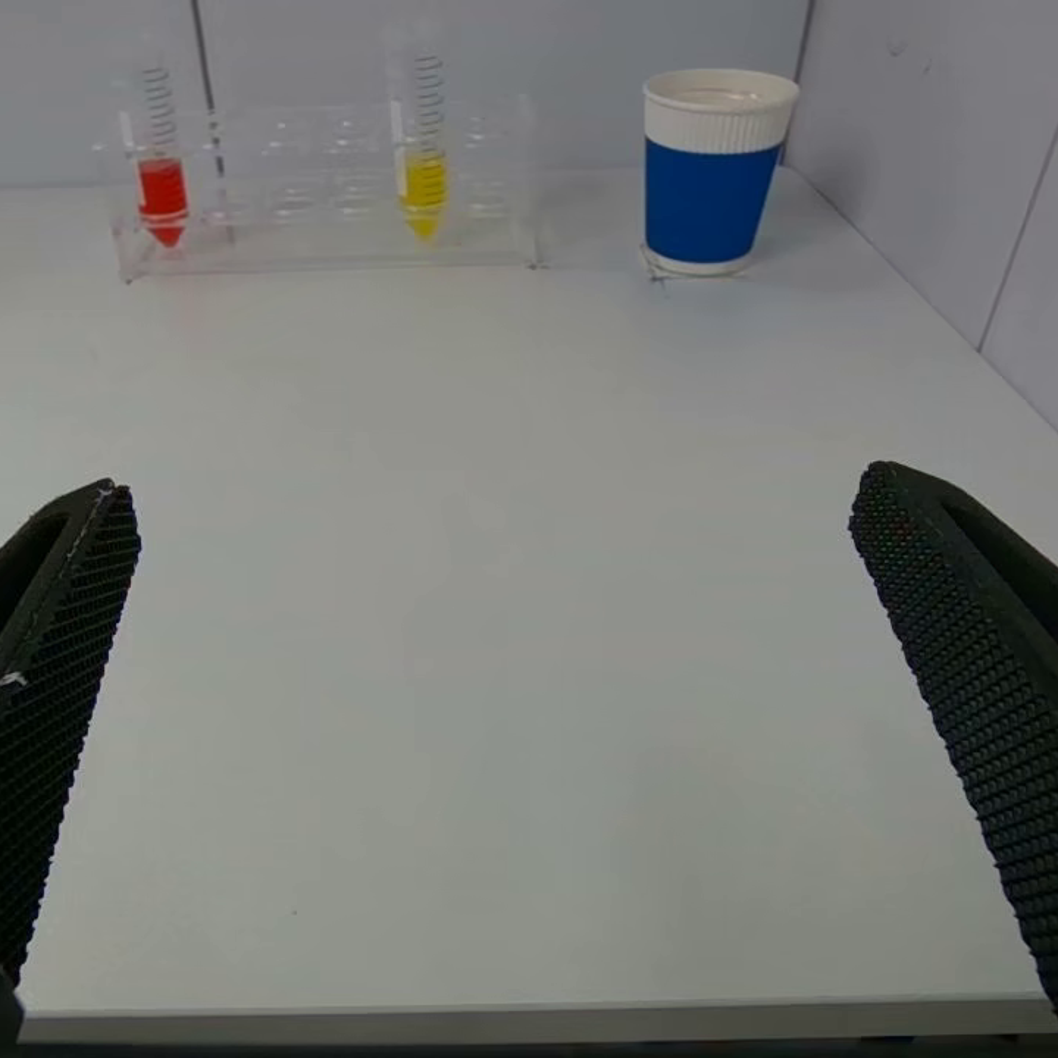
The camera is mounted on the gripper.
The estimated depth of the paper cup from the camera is 46 cm.
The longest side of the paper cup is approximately 11 cm.
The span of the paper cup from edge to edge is 6 cm.
